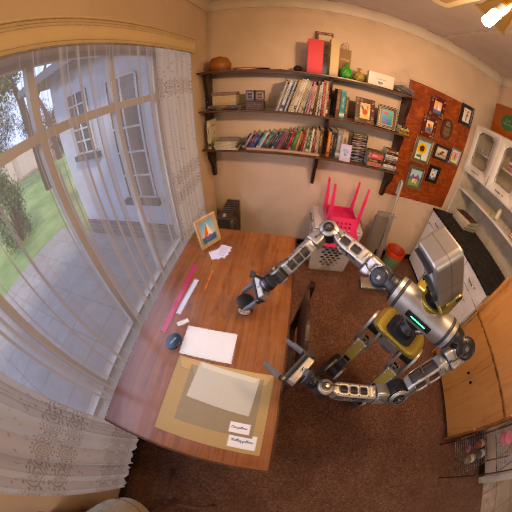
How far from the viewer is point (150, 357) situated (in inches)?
34.70

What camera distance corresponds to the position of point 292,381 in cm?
64.4

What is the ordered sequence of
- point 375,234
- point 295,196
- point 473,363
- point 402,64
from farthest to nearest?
point 295,196 > point 375,234 > point 402,64 > point 473,363

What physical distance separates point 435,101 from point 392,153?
0.77 m

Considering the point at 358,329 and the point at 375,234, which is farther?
the point at 375,234

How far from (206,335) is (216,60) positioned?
1934mm

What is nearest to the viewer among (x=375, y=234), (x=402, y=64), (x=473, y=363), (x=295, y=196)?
(x=473, y=363)

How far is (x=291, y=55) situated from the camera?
1.30 metres

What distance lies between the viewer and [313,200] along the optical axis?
2.25 meters

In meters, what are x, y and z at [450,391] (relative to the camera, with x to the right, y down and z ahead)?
(1.633, 1.138, 1.109)

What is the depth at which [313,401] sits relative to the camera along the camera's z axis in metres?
1.38

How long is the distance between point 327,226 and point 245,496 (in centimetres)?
173.7

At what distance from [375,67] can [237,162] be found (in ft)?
5.33

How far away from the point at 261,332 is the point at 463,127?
2.61 metres

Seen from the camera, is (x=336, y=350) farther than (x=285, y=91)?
Yes

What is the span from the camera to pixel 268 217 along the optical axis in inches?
98.33

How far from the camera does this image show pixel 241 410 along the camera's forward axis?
0.74m

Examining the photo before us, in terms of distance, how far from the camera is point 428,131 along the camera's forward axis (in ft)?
4.66

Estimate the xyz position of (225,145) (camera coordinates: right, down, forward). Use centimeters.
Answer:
(-26.4, -95.8, 176.1)

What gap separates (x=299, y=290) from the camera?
215.2 centimetres

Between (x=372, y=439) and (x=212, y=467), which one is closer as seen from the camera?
(x=212, y=467)

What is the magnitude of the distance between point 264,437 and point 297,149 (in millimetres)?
1968

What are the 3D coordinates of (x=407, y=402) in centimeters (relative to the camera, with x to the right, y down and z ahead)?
(124.8, 120.7, 125.6)
